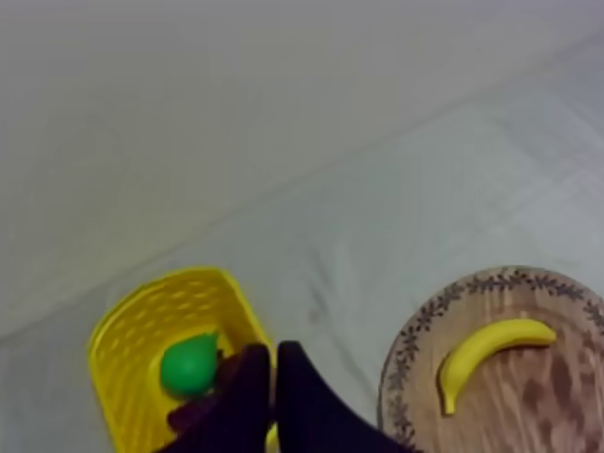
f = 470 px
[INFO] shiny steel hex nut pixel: Not in the image.
[INFO] the spot at pixel (x=216, y=260) camera depth: 26.3 in.
[INFO] the banana at (x=478, y=346) depth (from camera): 19.5 in.
[INFO] the spot at pixel (x=134, y=210) → the spot at pixel (x=133, y=392) length: 9.5 in.
[INFO] basket (x, y): (x=134, y=346)
